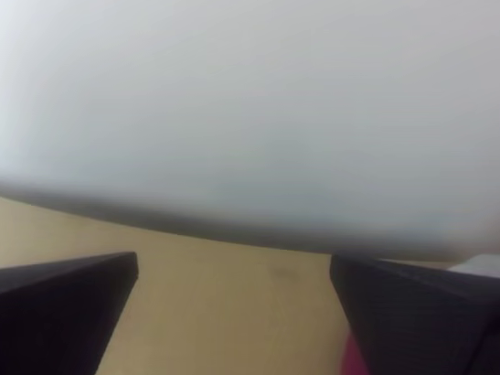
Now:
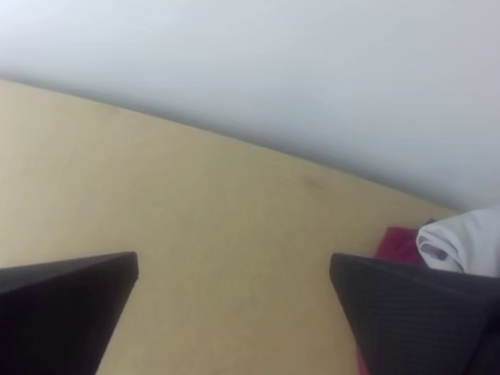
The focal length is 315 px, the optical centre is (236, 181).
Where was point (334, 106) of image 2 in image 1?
[299, 184]
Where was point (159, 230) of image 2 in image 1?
[136, 341]
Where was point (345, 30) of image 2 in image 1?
[296, 108]
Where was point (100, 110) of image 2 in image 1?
[72, 220]
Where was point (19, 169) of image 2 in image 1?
hidden
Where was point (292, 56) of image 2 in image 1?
[248, 143]
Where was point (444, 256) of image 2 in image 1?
hidden
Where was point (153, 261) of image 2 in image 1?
[133, 370]
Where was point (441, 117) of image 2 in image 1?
[412, 170]
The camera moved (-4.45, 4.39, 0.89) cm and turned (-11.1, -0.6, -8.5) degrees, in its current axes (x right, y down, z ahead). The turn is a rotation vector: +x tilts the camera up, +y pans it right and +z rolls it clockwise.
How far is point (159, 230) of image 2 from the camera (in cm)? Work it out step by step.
Match in image 1: (136, 341)
Lens distortion: too large to triangulate
Estimated depth ≈ 30.8 cm
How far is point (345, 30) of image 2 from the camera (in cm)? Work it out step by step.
Match in image 1: (296, 108)
Lens distortion: too large to triangulate
Estimated depth ≈ 37.9 cm
